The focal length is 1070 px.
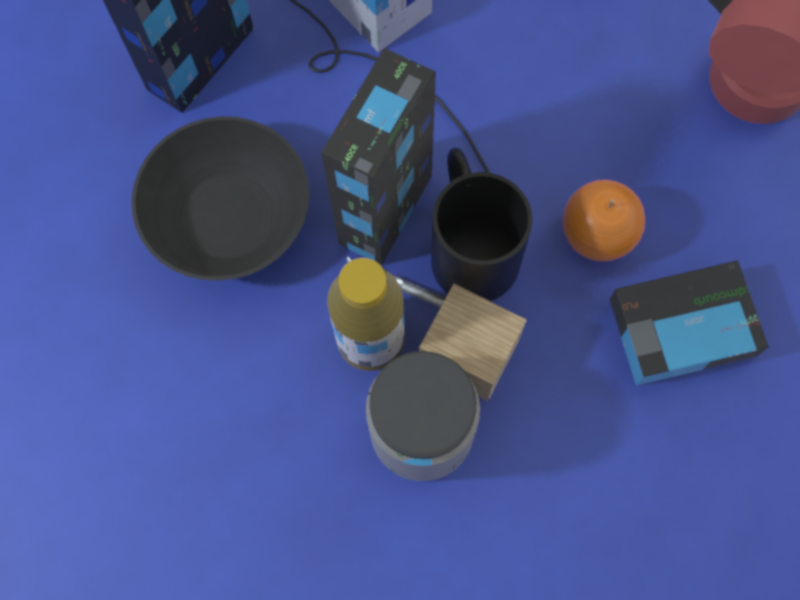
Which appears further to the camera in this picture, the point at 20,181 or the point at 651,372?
the point at 20,181

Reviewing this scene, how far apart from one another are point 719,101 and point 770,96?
1.72 inches

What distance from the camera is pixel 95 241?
0.835 m

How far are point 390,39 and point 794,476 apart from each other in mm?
462

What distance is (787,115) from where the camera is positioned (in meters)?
0.848

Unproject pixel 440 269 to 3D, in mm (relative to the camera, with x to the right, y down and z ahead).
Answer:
(30, -22, 784)

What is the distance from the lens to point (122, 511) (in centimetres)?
77.2

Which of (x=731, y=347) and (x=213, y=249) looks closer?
(x=731, y=347)

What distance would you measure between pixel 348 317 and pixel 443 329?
84mm

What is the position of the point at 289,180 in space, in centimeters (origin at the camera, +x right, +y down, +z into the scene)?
(-8.5, -9.2, 82.4)

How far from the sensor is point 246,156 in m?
0.839

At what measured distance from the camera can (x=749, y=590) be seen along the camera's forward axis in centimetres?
75.0

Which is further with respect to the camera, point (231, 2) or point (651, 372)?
point (231, 2)

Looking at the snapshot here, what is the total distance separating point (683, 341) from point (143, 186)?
1.371 feet

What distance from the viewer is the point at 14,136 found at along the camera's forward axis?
863mm

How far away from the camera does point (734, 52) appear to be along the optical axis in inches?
23.63

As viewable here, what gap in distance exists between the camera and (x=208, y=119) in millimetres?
818

